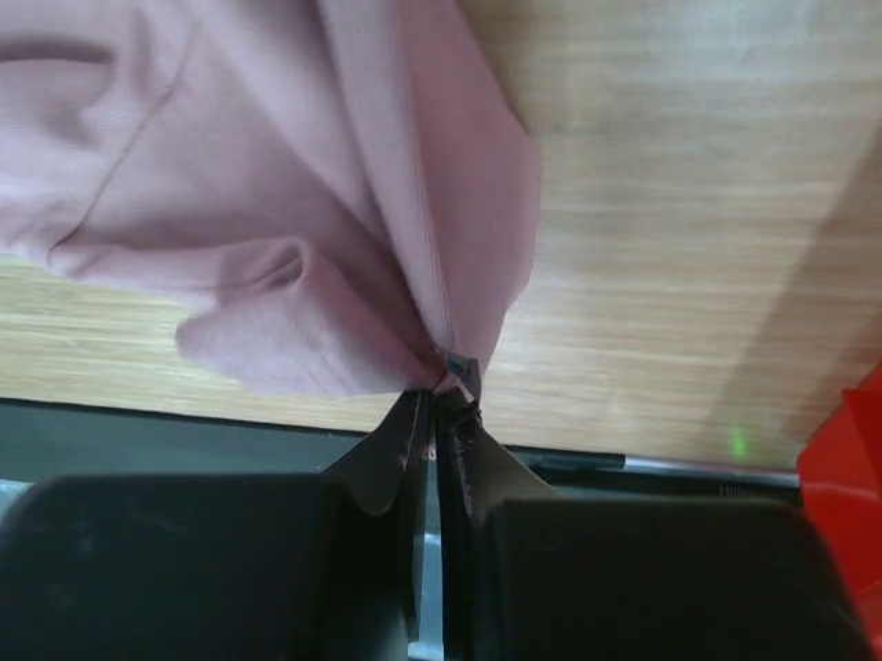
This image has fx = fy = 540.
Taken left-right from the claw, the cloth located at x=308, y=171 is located 1.3 in to the left.
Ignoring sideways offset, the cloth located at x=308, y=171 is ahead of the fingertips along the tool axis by 1.7 in.
